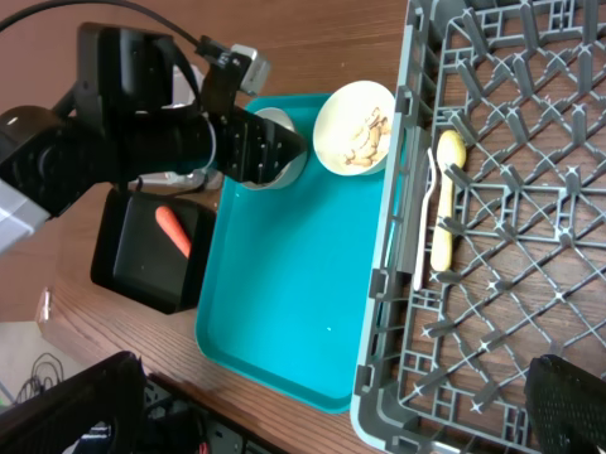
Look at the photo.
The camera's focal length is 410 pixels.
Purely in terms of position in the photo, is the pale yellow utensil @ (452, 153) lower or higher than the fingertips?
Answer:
In the photo, the pale yellow utensil @ (452, 153) appears higher than the fingertips.
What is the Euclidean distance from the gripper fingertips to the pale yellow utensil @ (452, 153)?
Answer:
The separation between the fingertips and the pale yellow utensil @ (452, 153) measures 15.3 inches.
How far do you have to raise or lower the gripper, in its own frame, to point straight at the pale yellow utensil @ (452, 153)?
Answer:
In the gripper's frame, the vertical correction needed to align with the pale yellow utensil @ (452, 153) is 1.7 inches down.
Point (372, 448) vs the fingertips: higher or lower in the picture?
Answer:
Point (372, 448) is lower in the picture.
